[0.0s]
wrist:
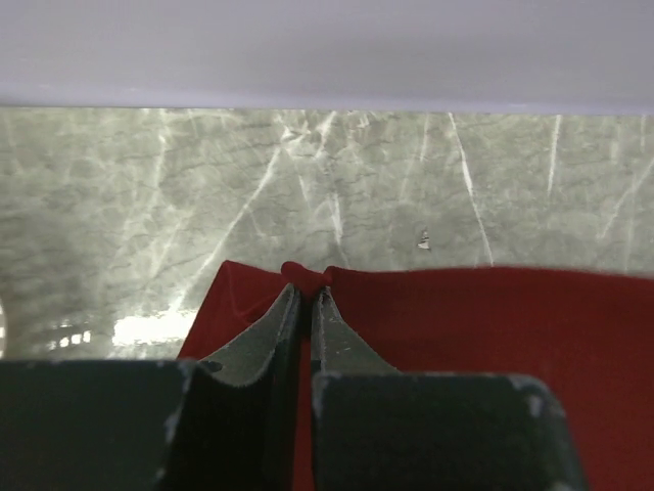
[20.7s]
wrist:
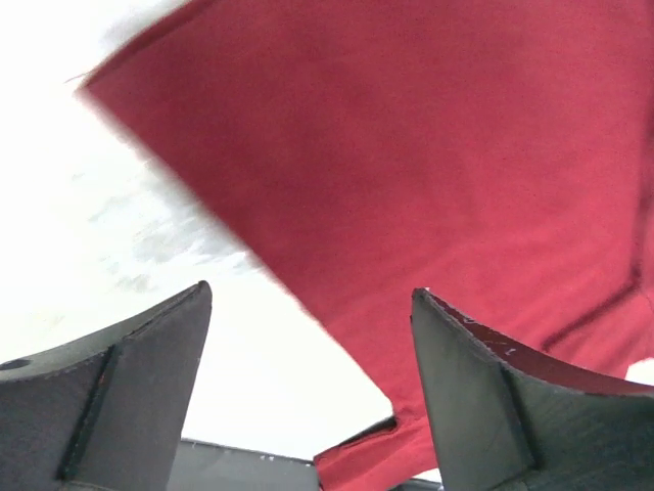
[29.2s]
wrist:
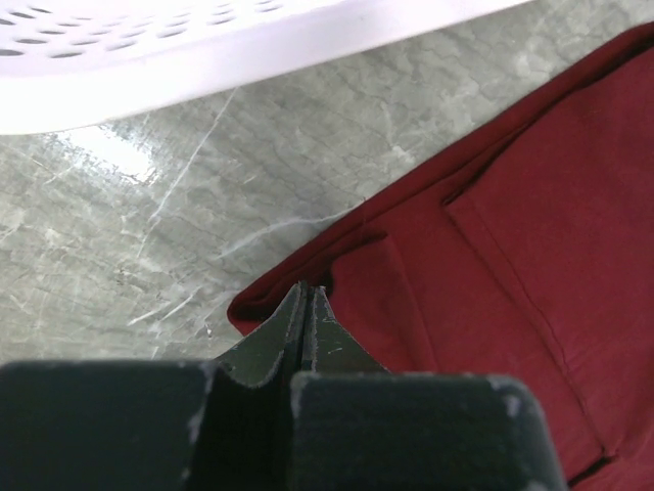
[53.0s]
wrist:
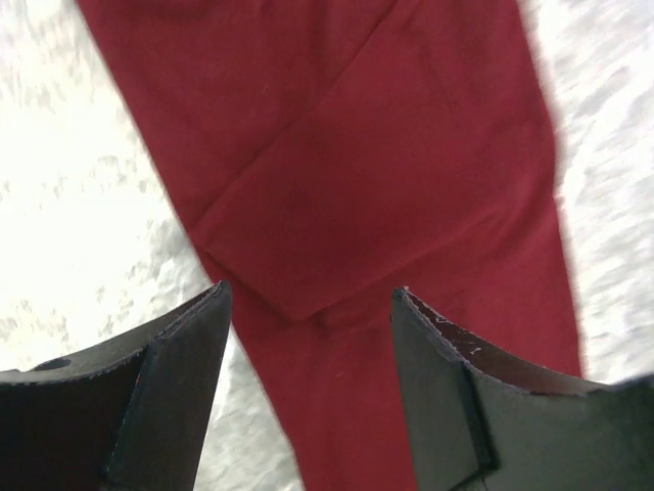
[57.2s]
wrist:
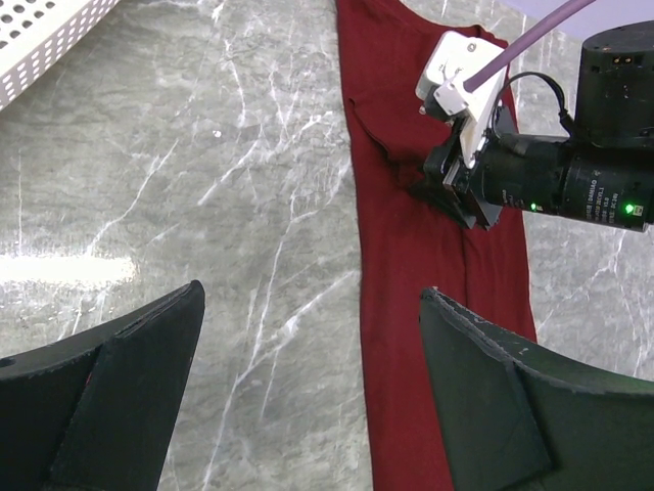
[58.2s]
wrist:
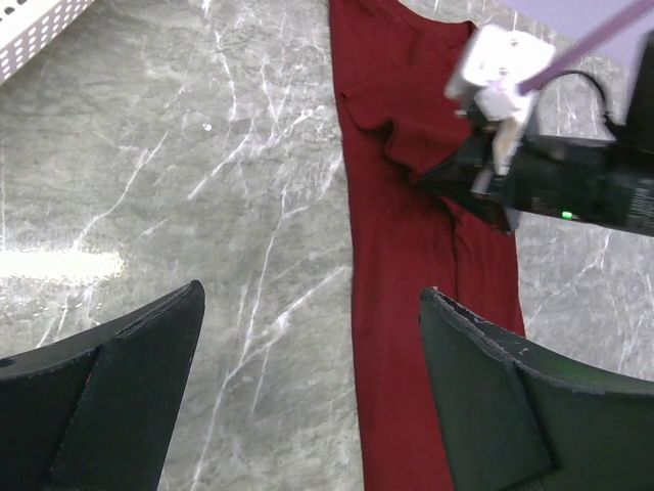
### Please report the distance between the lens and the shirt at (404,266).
roughly 41.7 cm

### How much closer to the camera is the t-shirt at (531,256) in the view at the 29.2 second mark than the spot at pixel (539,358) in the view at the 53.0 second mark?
7.1 cm

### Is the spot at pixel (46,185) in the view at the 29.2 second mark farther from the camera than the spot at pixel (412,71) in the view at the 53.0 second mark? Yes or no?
no

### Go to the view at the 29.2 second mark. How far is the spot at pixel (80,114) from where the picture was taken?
roughly 7.6 cm

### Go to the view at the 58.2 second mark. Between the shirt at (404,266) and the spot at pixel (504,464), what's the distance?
roughly 34.4 cm

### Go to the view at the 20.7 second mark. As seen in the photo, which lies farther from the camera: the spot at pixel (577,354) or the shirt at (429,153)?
the spot at pixel (577,354)

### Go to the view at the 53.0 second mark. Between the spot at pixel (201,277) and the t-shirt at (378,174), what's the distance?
roughly 12.1 cm

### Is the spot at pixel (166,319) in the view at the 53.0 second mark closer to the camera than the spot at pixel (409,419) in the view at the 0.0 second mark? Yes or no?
no

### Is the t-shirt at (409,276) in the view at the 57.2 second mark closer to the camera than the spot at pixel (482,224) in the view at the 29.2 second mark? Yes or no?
no

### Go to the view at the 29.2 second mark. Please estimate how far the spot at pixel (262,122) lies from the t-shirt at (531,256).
roughly 17.5 cm

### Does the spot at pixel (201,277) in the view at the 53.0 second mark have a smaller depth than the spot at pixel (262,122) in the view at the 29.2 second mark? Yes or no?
no

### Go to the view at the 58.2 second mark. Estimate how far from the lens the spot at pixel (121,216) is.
roughly 30.1 cm

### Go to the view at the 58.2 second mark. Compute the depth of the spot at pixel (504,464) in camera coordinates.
roughly 7.7 cm

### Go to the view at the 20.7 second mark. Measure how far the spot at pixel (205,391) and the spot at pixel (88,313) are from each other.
roughly 10.1 cm

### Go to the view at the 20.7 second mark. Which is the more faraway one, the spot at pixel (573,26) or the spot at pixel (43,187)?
the spot at pixel (573,26)

